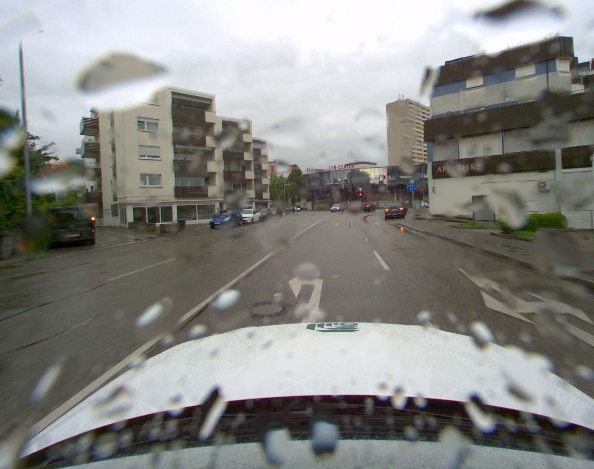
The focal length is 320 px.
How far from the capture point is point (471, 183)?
2658cm

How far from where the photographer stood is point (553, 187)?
2244 cm

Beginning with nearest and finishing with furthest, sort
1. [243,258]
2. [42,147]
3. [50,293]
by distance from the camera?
[50,293] < [243,258] < [42,147]

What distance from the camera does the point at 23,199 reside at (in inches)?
581

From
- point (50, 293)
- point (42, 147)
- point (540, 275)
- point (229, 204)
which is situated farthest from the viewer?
point (229, 204)

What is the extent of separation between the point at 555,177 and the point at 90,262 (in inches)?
1175

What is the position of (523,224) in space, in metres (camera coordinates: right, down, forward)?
(8.23, -0.33, 10.75)

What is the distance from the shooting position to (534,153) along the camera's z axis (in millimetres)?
23105

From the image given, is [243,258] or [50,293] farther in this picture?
[243,258]

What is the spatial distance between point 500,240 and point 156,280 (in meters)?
10.7

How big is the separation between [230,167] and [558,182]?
132ft

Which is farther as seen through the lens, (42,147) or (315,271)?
(42,147)

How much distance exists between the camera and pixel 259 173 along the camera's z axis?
205ft

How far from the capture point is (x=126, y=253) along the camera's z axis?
13373 millimetres

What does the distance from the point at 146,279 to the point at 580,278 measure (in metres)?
8.83

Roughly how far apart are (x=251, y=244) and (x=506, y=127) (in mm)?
23898

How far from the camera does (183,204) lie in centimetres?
3438

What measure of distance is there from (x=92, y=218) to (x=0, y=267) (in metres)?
6.20

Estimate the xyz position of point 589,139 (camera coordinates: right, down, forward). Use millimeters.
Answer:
(21861, -6930, 21041)

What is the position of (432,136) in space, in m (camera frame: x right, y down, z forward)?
(12.79, -9.02, 27.88)

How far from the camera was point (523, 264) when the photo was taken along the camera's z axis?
23.7 feet

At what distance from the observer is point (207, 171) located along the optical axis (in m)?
36.1
